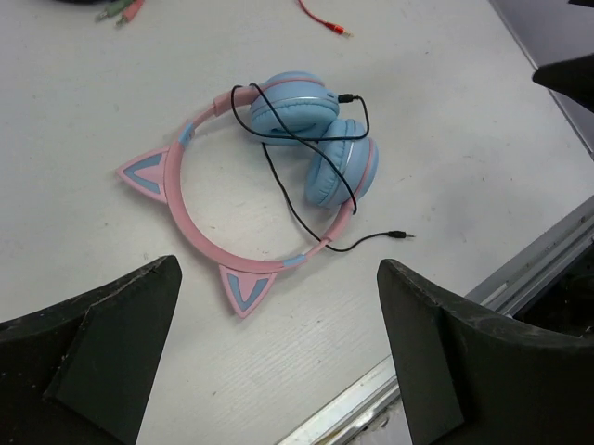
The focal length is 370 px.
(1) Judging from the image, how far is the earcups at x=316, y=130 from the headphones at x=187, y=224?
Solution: About 15.2 cm.
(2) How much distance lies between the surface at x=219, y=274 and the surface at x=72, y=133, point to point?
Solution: About 19.1 cm.
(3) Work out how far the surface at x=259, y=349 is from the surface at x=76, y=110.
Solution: About 28.5 cm.
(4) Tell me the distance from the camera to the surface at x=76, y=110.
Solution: About 34.4 cm.
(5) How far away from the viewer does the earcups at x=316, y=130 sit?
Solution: About 35.7 cm.
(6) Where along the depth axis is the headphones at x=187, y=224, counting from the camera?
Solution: About 33.1 cm.
